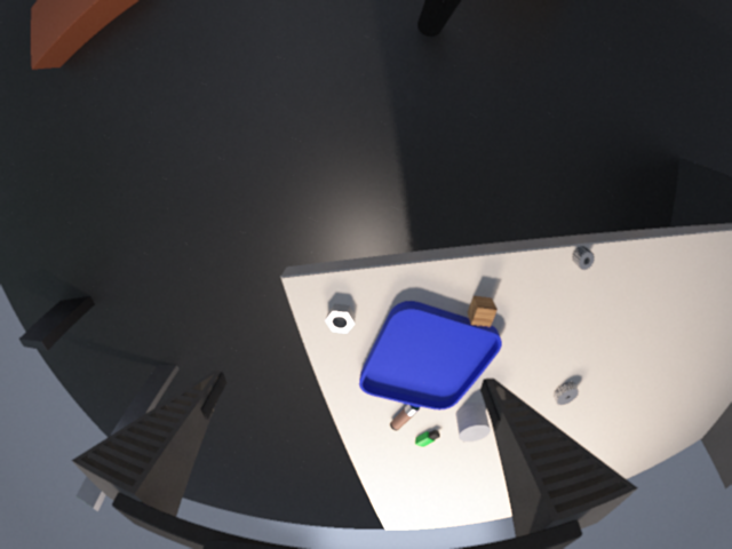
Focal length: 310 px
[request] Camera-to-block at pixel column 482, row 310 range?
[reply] About 35 centimetres.
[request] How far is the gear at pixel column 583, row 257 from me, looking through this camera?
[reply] About 31 centimetres.
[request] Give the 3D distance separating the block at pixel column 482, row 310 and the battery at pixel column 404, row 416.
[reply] About 24 centimetres.
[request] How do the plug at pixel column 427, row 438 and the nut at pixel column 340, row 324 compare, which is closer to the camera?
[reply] The nut.
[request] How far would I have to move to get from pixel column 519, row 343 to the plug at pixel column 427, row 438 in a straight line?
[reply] About 25 centimetres.
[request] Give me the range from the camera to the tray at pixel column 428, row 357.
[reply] About 42 centimetres.
